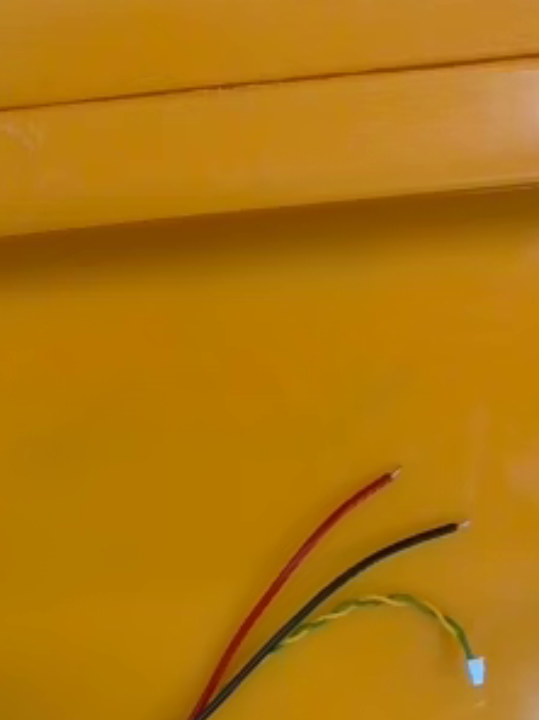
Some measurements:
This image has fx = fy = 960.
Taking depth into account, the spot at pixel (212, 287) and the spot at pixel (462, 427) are 6.1 cm apart.
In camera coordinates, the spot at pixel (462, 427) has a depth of 20.5 cm.
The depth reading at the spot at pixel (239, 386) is 19.9 cm.
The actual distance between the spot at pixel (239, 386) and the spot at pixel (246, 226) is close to 3.2 cm.
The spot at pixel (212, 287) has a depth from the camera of 19.4 cm.
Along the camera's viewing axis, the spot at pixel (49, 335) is 19.3 cm out.
